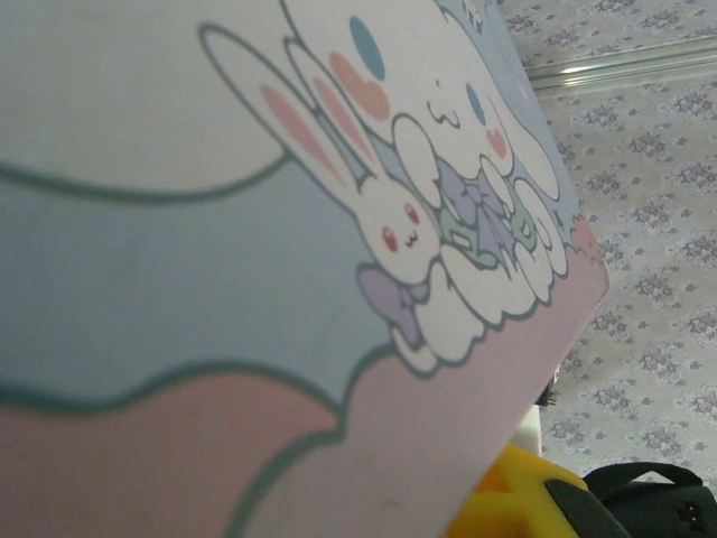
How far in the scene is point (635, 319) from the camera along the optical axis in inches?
26.92

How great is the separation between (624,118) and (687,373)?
1.369 ft

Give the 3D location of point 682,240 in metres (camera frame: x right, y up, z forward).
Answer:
(0.494, 0.045, 0.673)

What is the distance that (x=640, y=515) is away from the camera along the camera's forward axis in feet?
0.70

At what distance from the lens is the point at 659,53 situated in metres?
0.69

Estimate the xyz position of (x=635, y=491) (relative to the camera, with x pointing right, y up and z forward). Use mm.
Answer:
(140, -115, 224)

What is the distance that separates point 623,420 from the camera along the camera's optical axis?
26.46 inches

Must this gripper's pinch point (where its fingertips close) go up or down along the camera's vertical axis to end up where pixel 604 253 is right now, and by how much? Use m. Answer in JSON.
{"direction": "up", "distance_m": 0.061}

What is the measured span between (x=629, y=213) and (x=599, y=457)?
1.278ft

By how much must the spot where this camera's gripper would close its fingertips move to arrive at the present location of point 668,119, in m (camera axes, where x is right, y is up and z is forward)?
(0.488, 0.277, 0.606)

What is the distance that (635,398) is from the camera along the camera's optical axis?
0.67m

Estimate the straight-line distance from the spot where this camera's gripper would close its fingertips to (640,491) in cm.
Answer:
20.8

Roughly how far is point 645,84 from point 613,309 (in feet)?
1.23

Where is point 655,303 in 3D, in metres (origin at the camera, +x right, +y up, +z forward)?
(0.454, -0.052, 0.676)

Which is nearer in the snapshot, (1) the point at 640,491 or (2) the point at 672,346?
(1) the point at 640,491

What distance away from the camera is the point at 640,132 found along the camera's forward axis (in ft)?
2.34

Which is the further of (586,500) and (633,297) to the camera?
(633,297)

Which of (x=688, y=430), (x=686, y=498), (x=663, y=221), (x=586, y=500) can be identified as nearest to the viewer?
(x=586, y=500)

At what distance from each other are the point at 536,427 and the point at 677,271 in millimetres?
640

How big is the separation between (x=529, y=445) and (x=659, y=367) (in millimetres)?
620

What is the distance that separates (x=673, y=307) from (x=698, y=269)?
68mm

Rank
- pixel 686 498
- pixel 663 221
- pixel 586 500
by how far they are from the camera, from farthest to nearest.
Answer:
pixel 663 221 > pixel 686 498 > pixel 586 500

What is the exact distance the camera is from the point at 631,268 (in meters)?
0.69

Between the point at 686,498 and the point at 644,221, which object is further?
the point at 644,221

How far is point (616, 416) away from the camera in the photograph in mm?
676

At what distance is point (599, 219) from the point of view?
2.364 feet

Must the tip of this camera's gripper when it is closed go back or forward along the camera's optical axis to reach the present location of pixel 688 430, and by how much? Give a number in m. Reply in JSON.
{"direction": "forward", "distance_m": 0.549}
